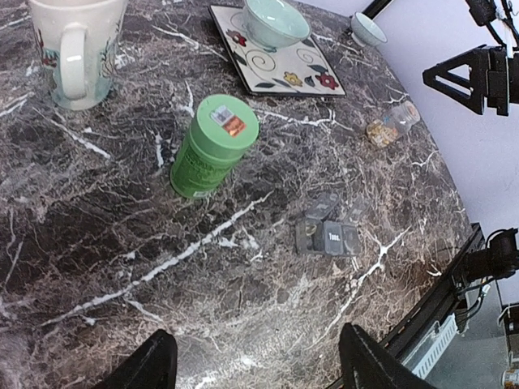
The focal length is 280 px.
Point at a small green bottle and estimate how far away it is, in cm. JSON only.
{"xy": [224, 129], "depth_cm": 19.4}
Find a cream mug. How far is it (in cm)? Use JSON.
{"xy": [76, 32], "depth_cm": 14.8}
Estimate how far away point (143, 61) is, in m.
0.312
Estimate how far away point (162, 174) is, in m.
0.274
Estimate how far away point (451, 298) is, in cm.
42.6
